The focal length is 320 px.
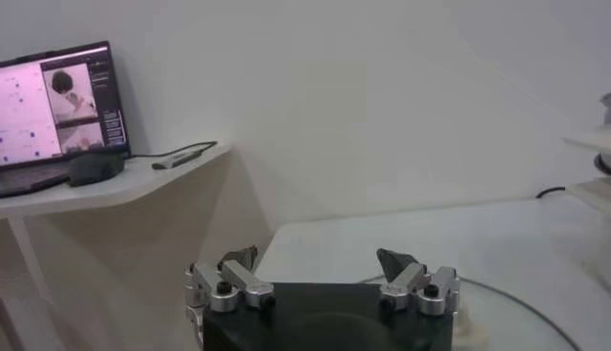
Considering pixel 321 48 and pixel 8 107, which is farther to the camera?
pixel 8 107

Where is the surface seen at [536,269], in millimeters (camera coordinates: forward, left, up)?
(426, -314, -127)

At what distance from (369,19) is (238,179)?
0.437 metres

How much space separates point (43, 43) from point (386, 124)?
0.796m

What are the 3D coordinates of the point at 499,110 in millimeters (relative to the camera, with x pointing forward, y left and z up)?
(610, -377, 131)

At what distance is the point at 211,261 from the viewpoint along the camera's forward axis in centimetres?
79.7

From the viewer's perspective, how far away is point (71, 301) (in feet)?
2.917

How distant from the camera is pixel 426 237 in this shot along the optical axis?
1.832 ft

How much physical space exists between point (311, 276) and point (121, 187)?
12.03 inches

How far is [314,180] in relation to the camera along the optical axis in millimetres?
702

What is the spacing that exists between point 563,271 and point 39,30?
3.582 feet

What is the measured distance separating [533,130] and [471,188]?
0.522 ft

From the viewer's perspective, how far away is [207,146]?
61.3cm

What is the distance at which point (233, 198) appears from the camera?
0.743 metres

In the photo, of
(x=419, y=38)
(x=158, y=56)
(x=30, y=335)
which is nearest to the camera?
(x=419, y=38)

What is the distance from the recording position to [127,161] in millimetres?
630

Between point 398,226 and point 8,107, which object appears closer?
point 398,226

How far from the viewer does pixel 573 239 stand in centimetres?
47.4

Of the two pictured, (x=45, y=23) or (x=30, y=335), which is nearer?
(x=45, y=23)

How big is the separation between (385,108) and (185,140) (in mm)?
451

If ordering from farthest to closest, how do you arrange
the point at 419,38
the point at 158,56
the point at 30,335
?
the point at 30,335, the point at 158,56, the point at 419,38

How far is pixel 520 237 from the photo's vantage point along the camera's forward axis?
20.00 inches

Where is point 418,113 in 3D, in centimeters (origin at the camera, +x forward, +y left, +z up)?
(63.3, -22.5, 12.9)
